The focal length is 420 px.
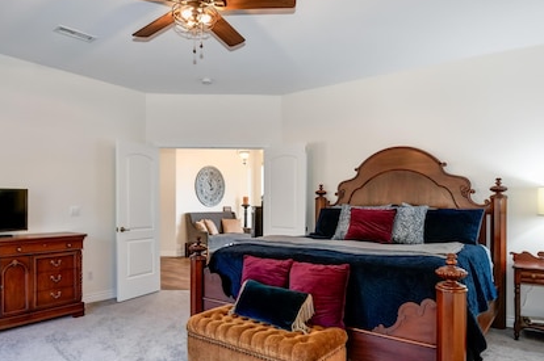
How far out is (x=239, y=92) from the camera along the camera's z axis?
5772 millimetres

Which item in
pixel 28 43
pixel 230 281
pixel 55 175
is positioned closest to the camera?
pixel 230 281

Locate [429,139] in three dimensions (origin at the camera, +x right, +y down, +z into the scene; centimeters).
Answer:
(175, -45, 481)

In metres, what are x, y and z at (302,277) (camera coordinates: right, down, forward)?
(0.20, 0.65, 2.79)

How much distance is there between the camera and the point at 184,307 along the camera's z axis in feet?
15.8

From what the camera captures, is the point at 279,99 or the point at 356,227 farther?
the point at 279,99

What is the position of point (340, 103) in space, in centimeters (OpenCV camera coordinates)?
(88, -99, 549)

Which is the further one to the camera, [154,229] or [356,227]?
[154,229]

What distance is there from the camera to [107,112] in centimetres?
530

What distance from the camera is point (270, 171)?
5.77 meters

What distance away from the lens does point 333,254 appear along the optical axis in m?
3.09

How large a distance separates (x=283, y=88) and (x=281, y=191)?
136 cm

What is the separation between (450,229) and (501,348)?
1096 mm

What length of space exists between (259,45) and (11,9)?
2087 mm

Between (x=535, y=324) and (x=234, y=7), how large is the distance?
362 cm

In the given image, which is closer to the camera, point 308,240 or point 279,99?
point 308,240

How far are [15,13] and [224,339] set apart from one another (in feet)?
9.87

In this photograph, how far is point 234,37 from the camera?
2.96 metres

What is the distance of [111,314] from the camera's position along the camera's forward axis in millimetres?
4460

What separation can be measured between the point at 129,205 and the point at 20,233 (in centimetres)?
129

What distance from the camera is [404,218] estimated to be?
13.9 ft

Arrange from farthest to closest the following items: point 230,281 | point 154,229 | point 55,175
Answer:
point 154,229, point 55,175, point 230,281

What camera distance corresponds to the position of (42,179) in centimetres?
460
